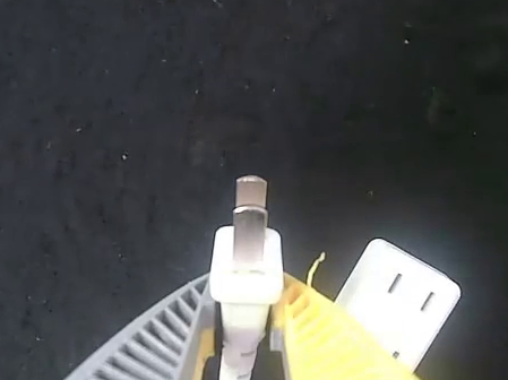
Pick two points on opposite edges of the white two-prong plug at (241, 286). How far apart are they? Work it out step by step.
True size ≈ 1.6 cm
Edge pixels: (209, 286), (282, 286)
Size in the image = 282 - 209 = 73 px
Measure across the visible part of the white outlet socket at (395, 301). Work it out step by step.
True size ≈ 3.3 cm
Edge pixels: (350, 273), (440, 329)
Size in the image = sqrt((440 - 350)^2 + (329 - 273)^2) = 106 px
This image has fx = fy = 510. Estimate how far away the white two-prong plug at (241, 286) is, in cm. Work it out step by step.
Distance from the camera = focal length * true size / size in the image = 510 * 1.6 / 73 = 11.2 cm
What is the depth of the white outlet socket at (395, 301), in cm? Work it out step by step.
Distance from the camera = focal length * true size / size in the image = 510 * 3.3 / 106 = 15.9 cm
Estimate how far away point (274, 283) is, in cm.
11.5
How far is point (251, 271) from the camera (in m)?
0.11
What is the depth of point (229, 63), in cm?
18.1
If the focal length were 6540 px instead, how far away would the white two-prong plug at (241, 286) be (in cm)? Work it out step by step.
Distance from the camera = focal length * true size / size in the image = 6540 * 1.6 / 73 = 143.3 cm
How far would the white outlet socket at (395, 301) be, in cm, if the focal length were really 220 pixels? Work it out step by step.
Distance from the camera = focal length * true size / size in the image = 220 * 3.3 / 106 = 6.8 cm
